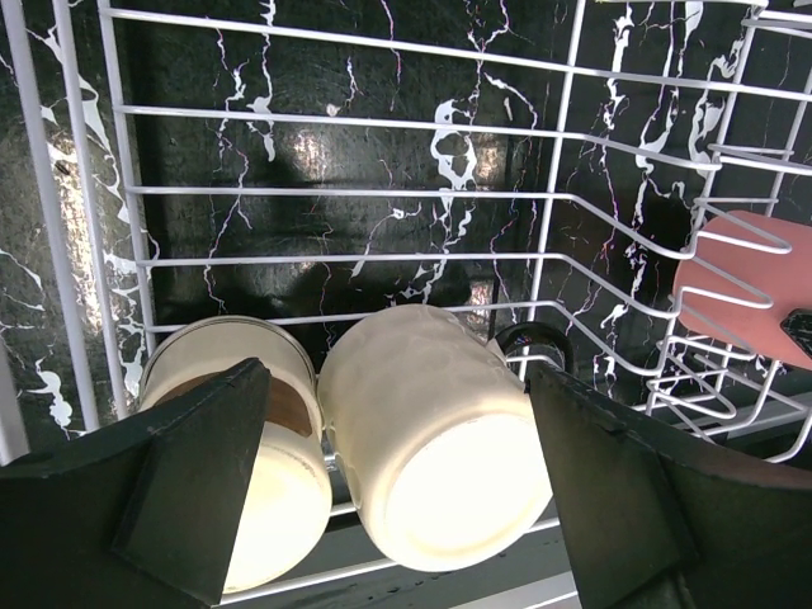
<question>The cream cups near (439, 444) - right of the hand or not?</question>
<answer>Yes.</answer>
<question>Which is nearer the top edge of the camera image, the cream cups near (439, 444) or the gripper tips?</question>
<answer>The gripper tips.</answer>
